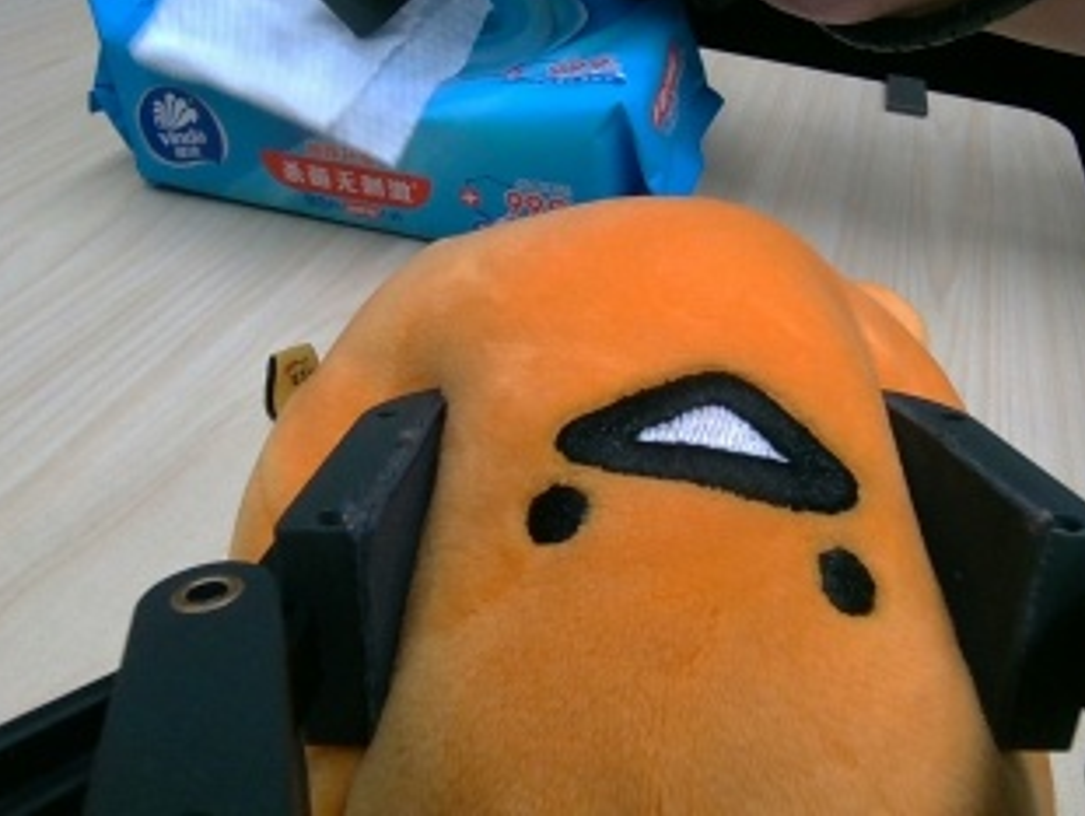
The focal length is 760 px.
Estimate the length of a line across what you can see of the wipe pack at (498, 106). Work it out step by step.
Actual size ≈ 23.8 cm
Opposite edges: (89, 106), (719, 106)
Size in pixels = 719 − 89 = 630 px
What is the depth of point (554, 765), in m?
0.064
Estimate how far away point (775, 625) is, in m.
0.070
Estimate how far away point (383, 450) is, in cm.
8.1
